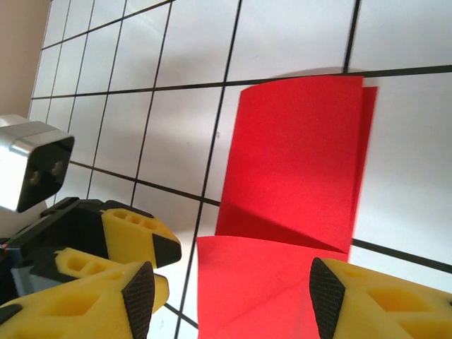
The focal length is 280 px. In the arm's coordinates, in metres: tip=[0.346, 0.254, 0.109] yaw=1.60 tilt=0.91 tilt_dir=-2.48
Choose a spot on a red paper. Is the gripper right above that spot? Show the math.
Red paper: pixel (294, 172)
Spot straight below the gripper: (329, 256)
Offset right in the picture ≈ -0.017 m
Offset up in the picture ≈ 0.055 m
Picture right, in the arm's axes = (cos(yaw), sin(yaw)) = (cos(1.60), sin(1.60)) = (-0.029, 1.000)
Picture up, in the arm's axes = (-sin(yaw), cos(yaw)) = (-1.000, -0.029)
Move = offset right · picture right + offset up · picture up = -0.017 · (-0.029, 1.000) + 0.055 · (-1.000, -0.029) = (-0.055, -0.019) m
Goal = tip + move = (0.346, 0.254) + (-0.055, -0.019) = (0.291, 0.235) m
Length of the move = √((-0.055)² + (-0.019)²) = 0.058 m
Lined up (within 0.02 m)? 0.058 ≥ 0.02, so no
